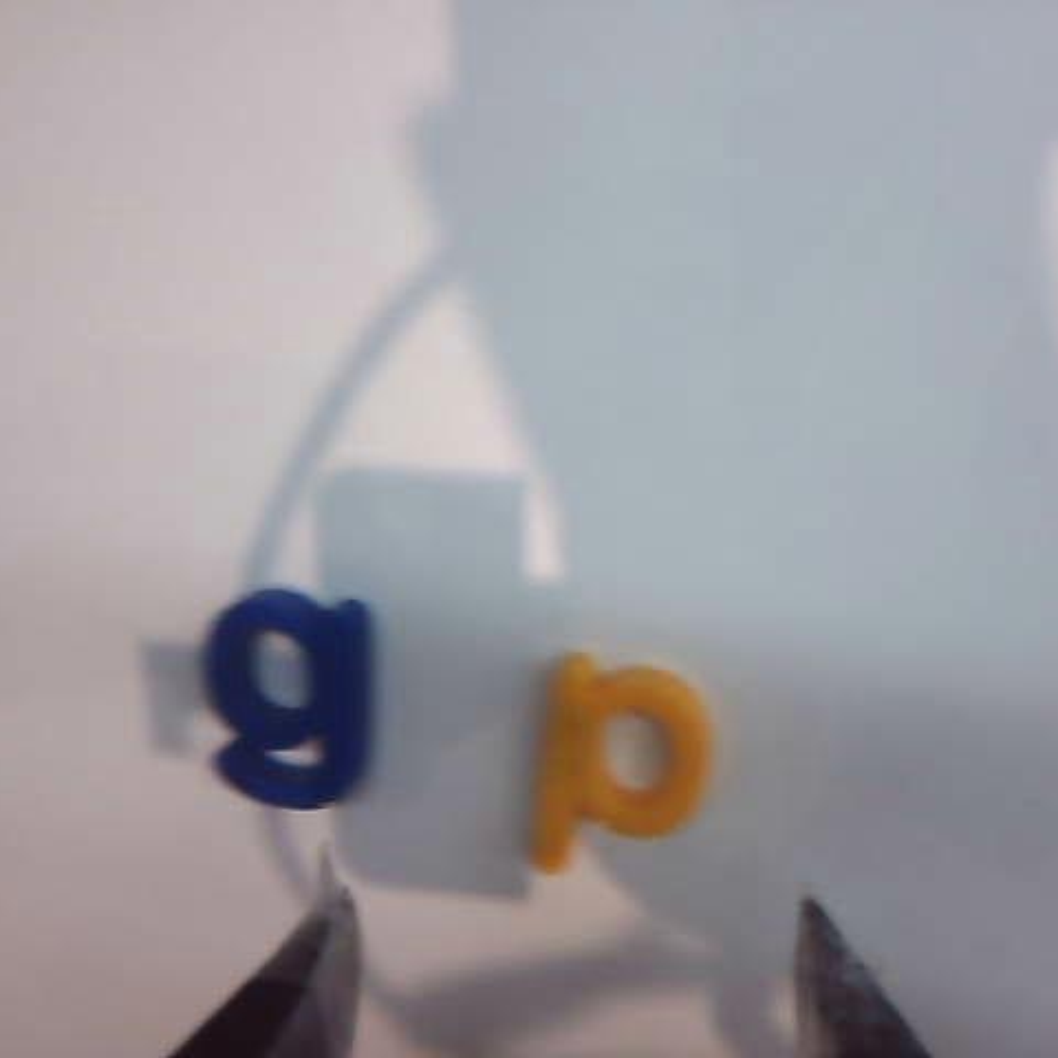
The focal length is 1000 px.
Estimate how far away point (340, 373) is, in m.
0.13
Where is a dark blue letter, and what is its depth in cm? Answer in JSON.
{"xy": [331, 638], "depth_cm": 13.9}
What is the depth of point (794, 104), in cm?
11.7
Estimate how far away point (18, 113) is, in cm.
13.1
